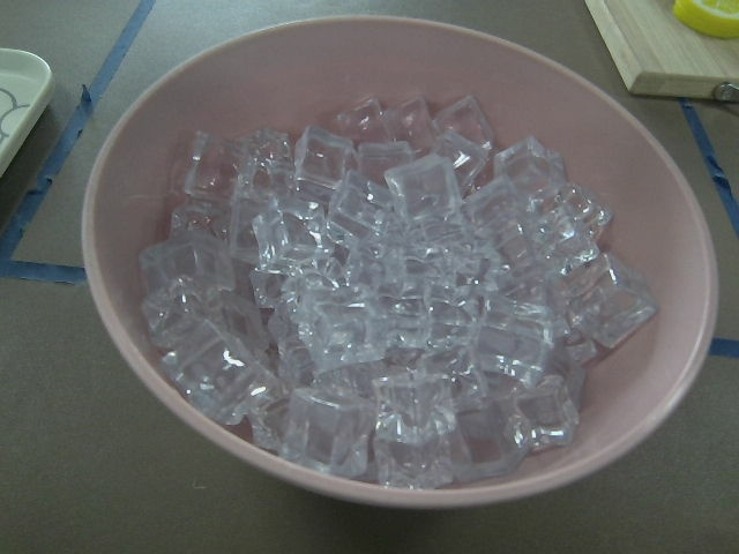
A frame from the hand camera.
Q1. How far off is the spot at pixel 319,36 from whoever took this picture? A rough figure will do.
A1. 228 millimetres.

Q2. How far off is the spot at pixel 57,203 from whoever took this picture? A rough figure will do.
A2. 282 millimetres.

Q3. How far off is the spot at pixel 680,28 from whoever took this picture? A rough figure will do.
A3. 418 millimetres.

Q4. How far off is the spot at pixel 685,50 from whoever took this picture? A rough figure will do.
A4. 399 millimetres.

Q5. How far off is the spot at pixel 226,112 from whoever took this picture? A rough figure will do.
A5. 221 millimetres.

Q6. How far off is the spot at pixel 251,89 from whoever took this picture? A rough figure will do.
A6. 225 millimetres.

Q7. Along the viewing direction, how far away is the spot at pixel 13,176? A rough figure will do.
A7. 290 millimetres.

